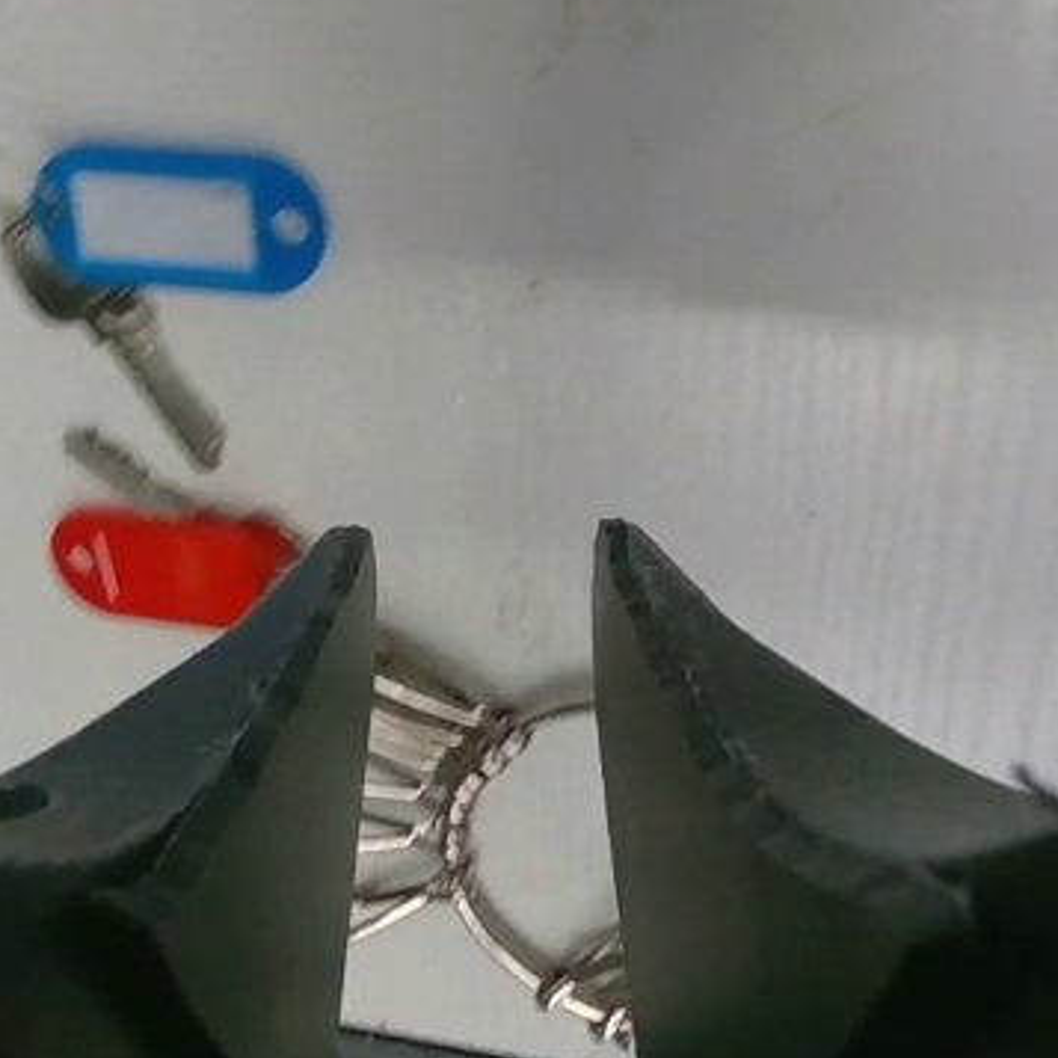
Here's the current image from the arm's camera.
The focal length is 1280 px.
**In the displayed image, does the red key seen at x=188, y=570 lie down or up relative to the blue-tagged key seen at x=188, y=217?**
down

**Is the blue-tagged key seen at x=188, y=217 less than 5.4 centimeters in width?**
Yes.

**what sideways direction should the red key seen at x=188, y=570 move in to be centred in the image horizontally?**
right

